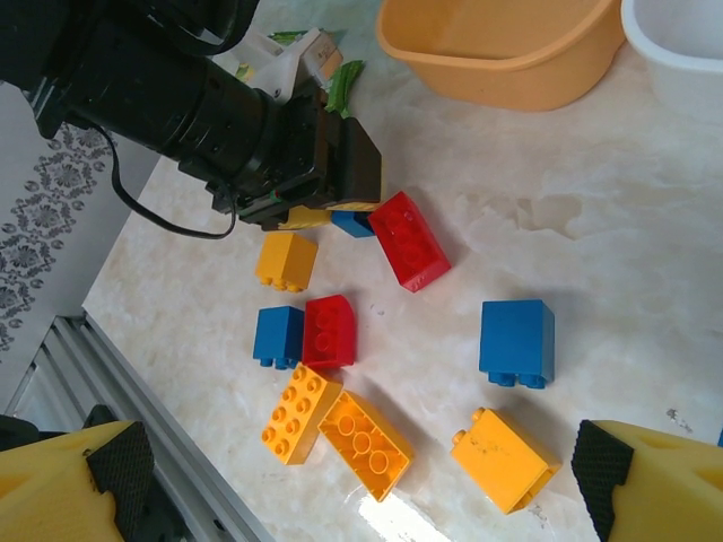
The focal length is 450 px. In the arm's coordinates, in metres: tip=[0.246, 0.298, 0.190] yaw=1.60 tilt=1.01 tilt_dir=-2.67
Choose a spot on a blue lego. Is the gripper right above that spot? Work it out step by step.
Blue lego: at (517, 341)
Spot straight below the gripper: (542, 457)
Offset right in the picture ≈ -0.003 m
Offset up in the picture ≈ 0.055 m
Picture right, in the arm's axes = (cos(yaw), sin(yaw)) = (cos(1.60), sin(1.60)) = (-0.029, 1.000)
Picture up, in the arm's axes = (-sin(yaw), cos(yaw)) = (-1.000, -0.029)
Move = offset right × picture right + offset up × picture up = -0.003 × (-0.029, 1.000) + 0.055 × (-1.000, -0.029) = (-0.055, -0.005) m
New position = tip + move = (0.246, 0.298) + (-0.055, -0.005) = (0.191, 0.293) m
Length of the move = √((-0.055)² + (-0.005)²) = 0.055 m
Lined up (within 0.02 m)? 0.055 ≥ 0.02, so no
